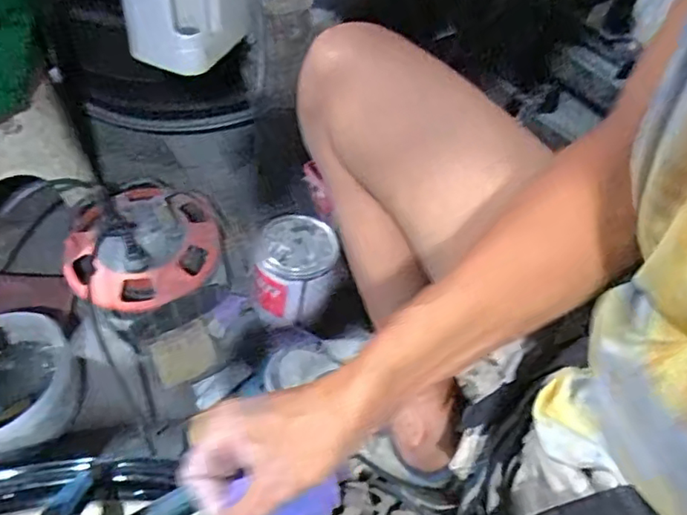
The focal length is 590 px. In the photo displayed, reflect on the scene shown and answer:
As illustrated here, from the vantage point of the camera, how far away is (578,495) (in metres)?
0.36

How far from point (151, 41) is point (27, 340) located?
0.39m

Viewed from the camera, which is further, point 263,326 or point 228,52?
point 263,326

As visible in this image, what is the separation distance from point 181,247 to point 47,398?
238 millimetres

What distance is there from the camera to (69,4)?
0.80 meters

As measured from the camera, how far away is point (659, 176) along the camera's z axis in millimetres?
317

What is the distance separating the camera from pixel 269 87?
69.7 centimetres

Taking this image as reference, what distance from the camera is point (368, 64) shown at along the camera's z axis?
0.50 m

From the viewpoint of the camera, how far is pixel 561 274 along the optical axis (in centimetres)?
38.4

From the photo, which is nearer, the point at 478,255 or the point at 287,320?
the point at 478,255

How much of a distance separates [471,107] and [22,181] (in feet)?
1.89

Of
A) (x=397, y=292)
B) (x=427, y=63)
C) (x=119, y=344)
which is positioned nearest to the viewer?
(x=427, y=63)

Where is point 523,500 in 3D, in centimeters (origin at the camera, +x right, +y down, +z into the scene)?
(12.7, 17.5, 43.5)

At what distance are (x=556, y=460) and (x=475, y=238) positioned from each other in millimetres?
187

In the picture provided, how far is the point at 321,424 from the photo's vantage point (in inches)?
13.66

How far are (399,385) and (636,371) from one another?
13.0 cm

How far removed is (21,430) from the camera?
0.59 metres

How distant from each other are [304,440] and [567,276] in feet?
0.63

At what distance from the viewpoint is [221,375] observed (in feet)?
2.39

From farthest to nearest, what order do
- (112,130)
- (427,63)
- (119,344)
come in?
(112,130)
(119,344)
(427,63)

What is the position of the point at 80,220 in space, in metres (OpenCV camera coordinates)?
(-0.351, -0.049, 0.759)

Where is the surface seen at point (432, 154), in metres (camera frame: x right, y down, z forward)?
(0.072, -0.086, 0.506)
